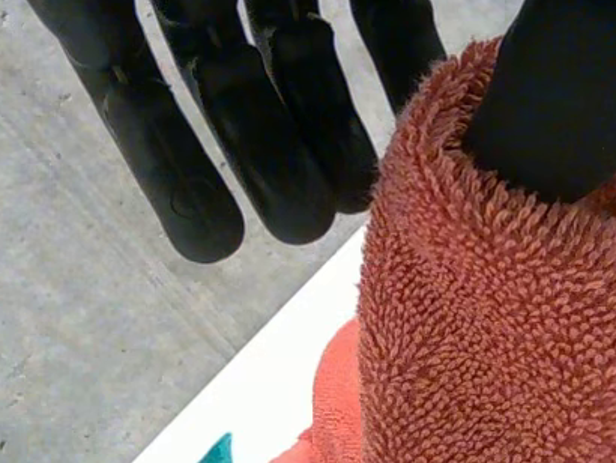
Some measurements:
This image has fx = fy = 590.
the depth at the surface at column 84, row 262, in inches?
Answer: 24.0 inches
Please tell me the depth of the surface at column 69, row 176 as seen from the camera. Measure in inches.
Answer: 24.2 inches
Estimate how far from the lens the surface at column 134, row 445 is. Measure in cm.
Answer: 60.8 centimetres
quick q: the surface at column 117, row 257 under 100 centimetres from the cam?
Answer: yes
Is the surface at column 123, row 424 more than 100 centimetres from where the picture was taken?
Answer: no
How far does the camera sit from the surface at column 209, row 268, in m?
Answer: 0.665 metres
